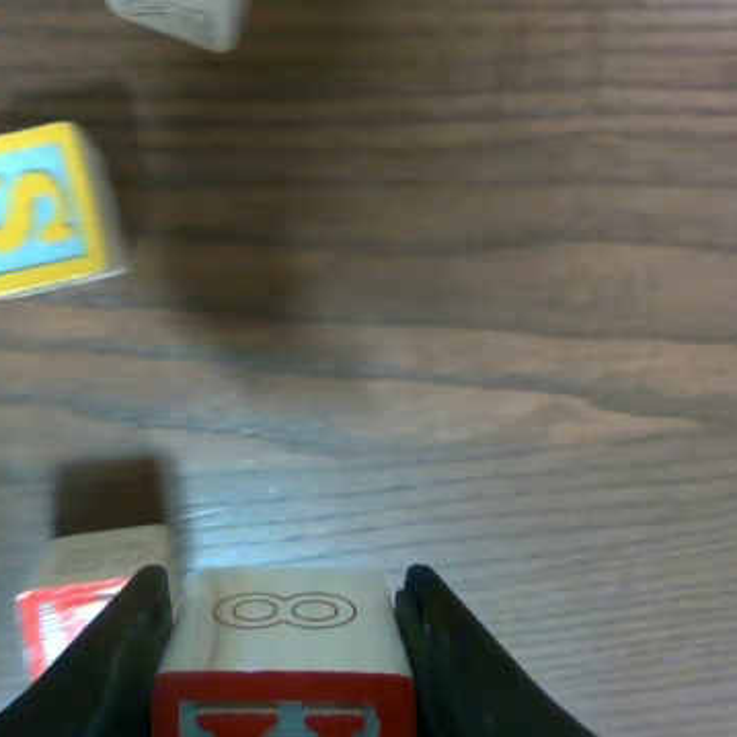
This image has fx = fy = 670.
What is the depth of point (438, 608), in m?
0.08
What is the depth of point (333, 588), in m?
0.09
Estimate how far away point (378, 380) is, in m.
0.17
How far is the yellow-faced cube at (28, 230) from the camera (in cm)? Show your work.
True size ~ 3.1 cm
Edges: (6, 134), (42, 290)
Size in pixels = sqrt((42 - 6)**2 + (290 - 134)**2) = 160 px
Depth = focal length * true size / size in pixels = 670 * 3.1 / 160 = 13.0 cm
